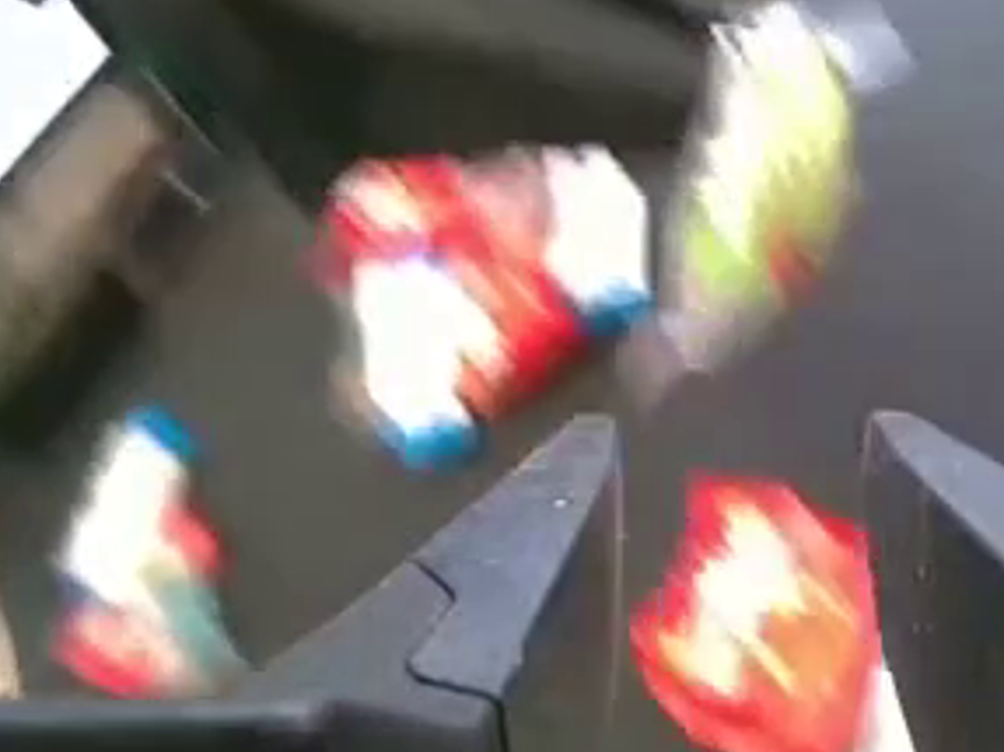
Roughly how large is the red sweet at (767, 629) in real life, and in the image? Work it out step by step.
Actual size ≈ 8.3 cm
Endpoints: (716, 750), (817, 515)
Size in the image = √((817 − 716)² + (750 − 515)²) = 256 px
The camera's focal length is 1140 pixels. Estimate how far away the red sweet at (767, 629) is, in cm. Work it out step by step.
Depth = focal length × actual size / size in the image = 1140 × 8.3 / 256 = 37.0 cm
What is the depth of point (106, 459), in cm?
59.0
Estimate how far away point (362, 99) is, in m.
0.17
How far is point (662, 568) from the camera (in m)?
0.41
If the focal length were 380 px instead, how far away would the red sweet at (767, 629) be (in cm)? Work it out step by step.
Depth = focal length × actual size / size in the image = 380 × 8.3 / 256 = 12.3 cm
